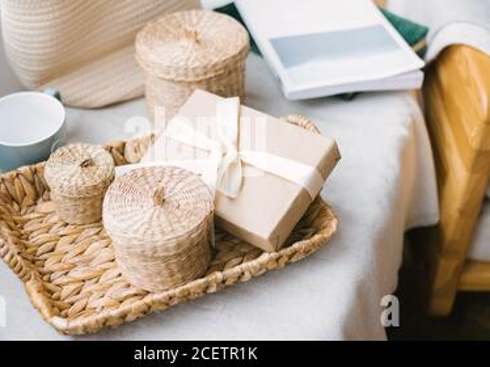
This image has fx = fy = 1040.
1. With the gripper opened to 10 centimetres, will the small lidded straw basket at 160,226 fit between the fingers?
no
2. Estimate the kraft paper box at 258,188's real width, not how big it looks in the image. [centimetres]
Something like 17.4 centimetres.
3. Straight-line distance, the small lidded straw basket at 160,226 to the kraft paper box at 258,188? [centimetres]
Approximately 13.2 centimetres.
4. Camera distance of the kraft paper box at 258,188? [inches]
44.6 inches.
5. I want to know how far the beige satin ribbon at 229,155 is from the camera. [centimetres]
The camera is 115.6 centimetres from the beige satin ribbon at 229,155.
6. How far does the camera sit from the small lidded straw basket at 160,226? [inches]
The camera is 41.8 inches from the small lidded straw basket at 160,226.
